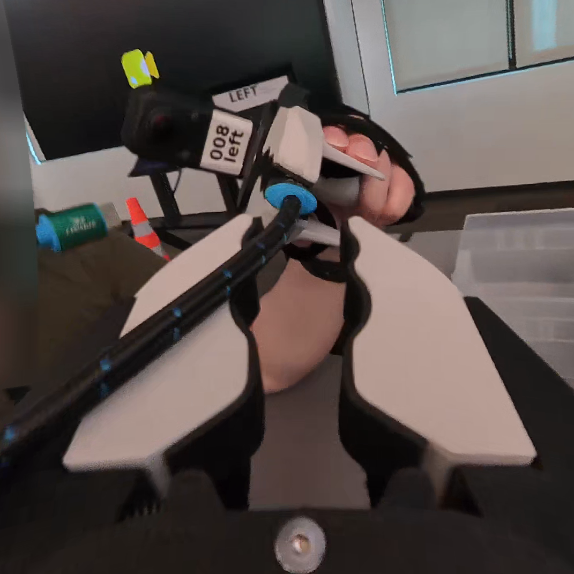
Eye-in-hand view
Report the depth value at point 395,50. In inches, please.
Somewhere near 102.4 in.
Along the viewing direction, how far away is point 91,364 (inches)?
Depth: 3.2 in.
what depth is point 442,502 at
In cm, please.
Point 442,502 sits about 6.9 cm away.
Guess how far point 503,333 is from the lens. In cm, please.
That's 8.4 cm.
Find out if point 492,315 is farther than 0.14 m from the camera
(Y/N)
N
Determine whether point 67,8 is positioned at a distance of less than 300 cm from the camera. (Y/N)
Y
